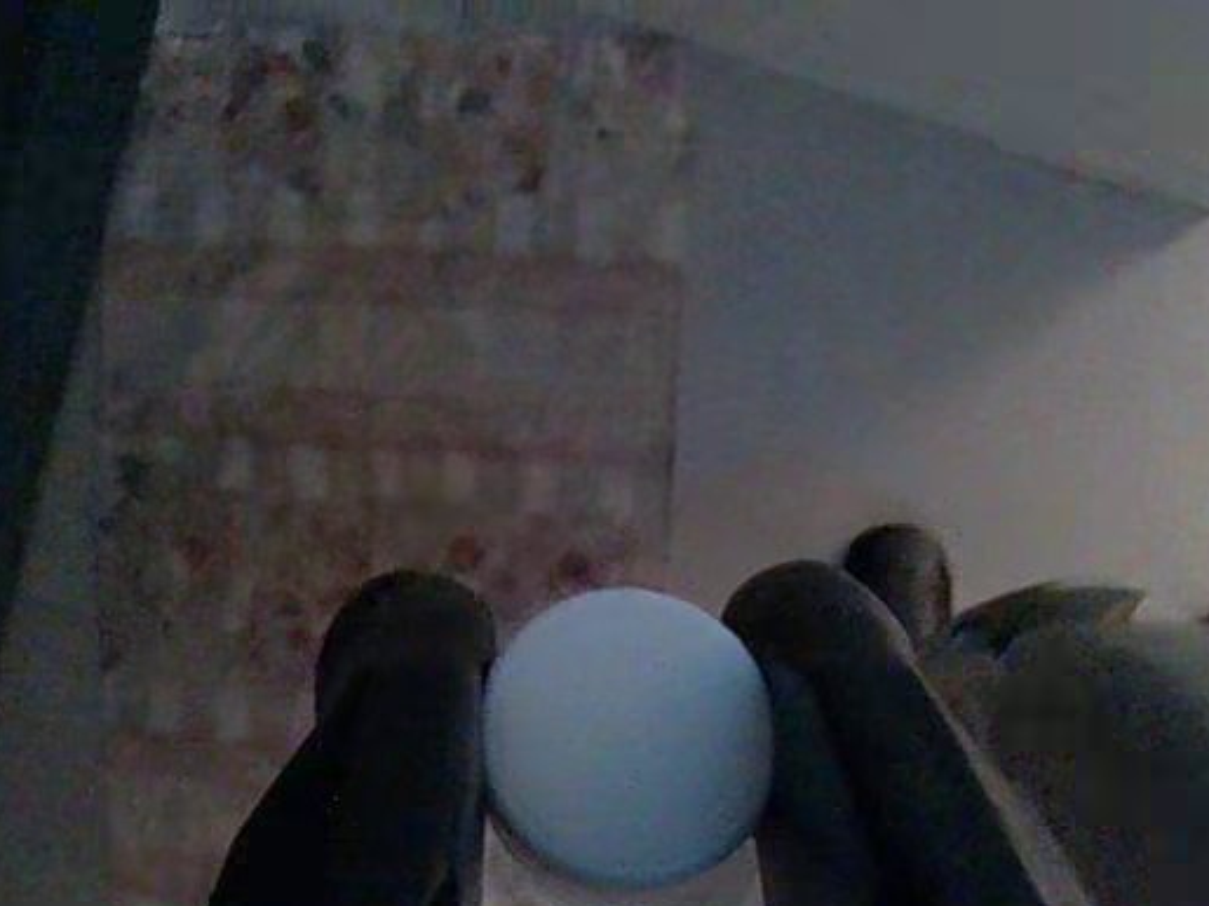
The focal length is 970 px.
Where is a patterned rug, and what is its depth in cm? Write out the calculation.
Position in the image: (390, 334)
Endpoints: (104, 475), (670, 485)
Span in the image = √((670 - 104)² + (485 - 475)²) = 566 px
True span ≈ 39.8 cm
Depth = focal length × true span / span in the image = 970 × 39.8 / 566 = 68.2 cm
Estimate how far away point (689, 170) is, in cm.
60.6
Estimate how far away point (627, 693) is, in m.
0.09
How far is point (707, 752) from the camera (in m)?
0.08
